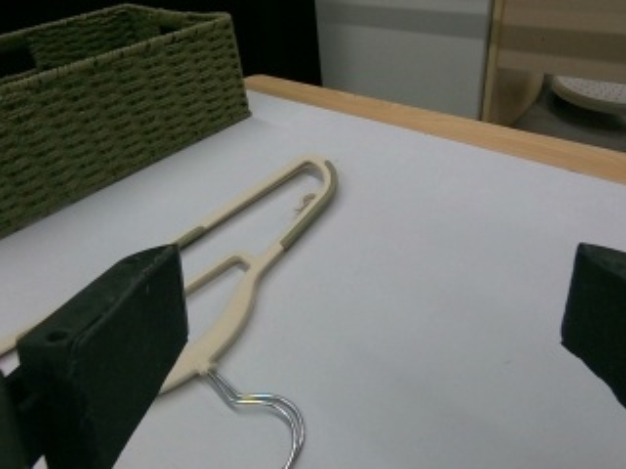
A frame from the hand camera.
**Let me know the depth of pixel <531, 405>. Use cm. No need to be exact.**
21

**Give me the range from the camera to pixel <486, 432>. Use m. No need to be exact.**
0.21

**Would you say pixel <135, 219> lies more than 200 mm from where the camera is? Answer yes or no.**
Yes

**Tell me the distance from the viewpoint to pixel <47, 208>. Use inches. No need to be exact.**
16

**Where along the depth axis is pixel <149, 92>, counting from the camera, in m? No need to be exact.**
0.45

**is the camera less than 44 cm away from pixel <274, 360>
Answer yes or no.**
Yes

